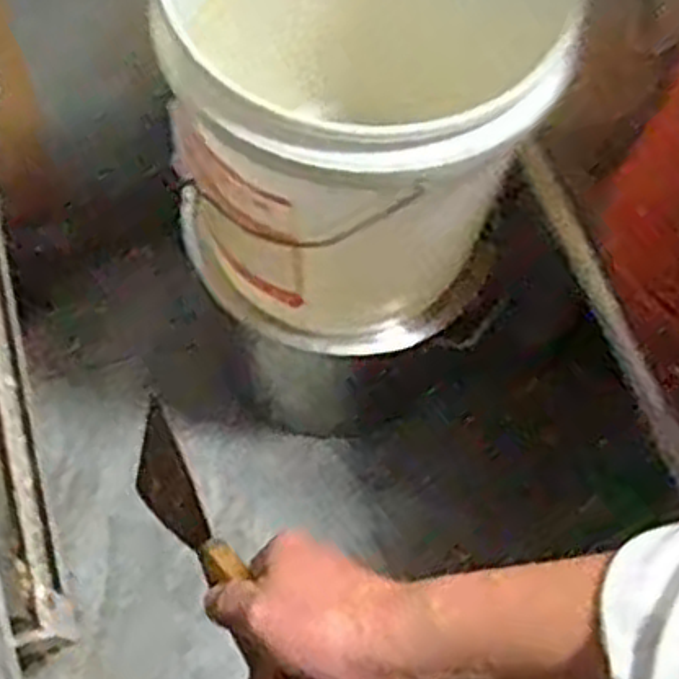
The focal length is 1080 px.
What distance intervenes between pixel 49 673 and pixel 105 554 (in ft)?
0.438

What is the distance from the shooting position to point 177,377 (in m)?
1.203

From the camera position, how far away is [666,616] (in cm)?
37.6

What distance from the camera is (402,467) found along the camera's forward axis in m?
1.175

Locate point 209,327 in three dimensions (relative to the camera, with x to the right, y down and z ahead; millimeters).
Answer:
(-143, -14, 1183)

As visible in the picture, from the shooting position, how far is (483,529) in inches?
45.61

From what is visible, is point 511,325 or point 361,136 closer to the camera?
point 361,136

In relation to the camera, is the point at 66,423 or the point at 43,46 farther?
the point at 66,423

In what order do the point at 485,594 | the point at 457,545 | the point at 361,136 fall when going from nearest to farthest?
the point at 485,594
the point at 361,136
the point at 457,545

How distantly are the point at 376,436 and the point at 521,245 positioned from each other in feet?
0.914

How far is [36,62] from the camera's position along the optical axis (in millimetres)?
1073

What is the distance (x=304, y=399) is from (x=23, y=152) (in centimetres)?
40.2

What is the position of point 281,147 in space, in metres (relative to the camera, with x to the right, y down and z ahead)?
(-0.039, -0.129, 0.717)

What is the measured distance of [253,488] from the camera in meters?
1.216

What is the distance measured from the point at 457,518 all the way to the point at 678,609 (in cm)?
80.4

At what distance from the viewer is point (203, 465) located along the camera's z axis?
1221 mm

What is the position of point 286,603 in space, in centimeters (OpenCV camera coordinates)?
(-2.3, 11.4, 47.2)

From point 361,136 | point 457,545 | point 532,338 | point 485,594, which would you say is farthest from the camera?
point 457,545

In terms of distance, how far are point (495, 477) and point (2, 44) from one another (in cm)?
67.2

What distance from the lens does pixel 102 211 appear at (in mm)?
1152

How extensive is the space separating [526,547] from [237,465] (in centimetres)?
32.7

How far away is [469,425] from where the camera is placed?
3.712 feet
